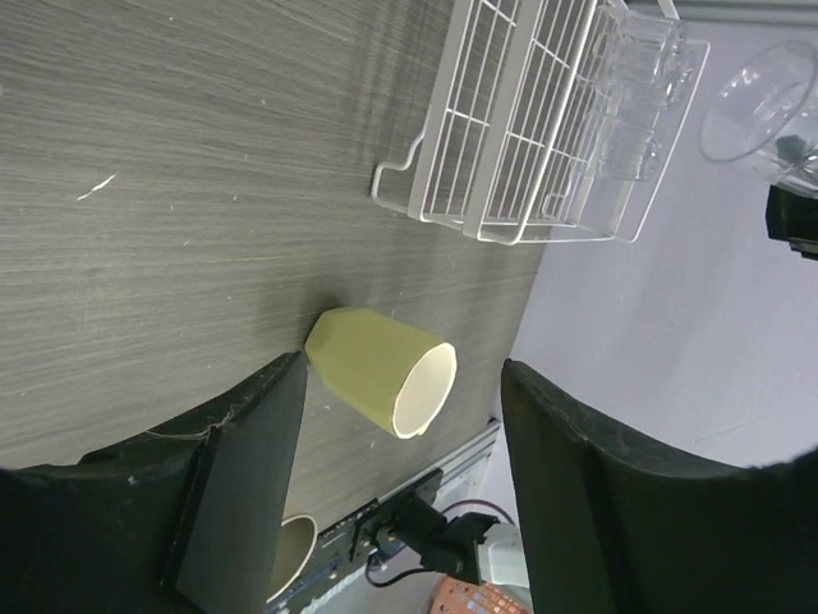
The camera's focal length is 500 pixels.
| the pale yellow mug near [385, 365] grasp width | 8 cm. |
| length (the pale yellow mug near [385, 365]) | 13 cm. |
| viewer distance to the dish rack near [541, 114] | 61 cm. |
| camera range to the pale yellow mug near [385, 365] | 37 cm. |
